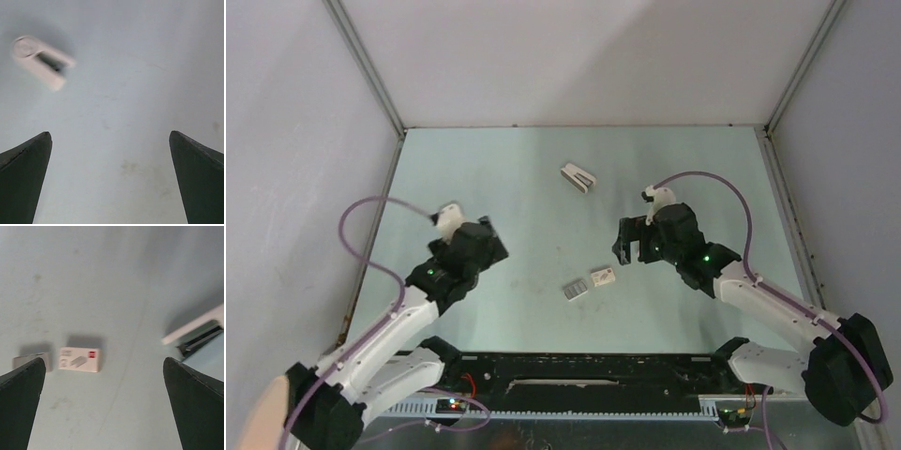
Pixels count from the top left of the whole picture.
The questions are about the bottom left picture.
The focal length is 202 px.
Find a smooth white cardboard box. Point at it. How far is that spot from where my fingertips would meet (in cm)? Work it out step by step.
Where the fingertips would meet: pixel (102, 362), depth ≈ 14.9 cm
Smooth white cardboard box: pixel (79, 359), depth ≈ 26.7 cm
Ahead = object depth − fingertip depth = 26.7 − 14.9 = 11.8 cm
Right of the fingertips ≈ -3.2 cm
Down from the fingertips ≈ 1.0 cm
Distance = √(ahead² + right² + down²) = √(11.8² + (-3.2)² + 1.0²) = 12.3 cm
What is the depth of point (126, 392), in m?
0.262
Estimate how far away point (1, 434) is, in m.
0.089
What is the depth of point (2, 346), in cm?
31.7
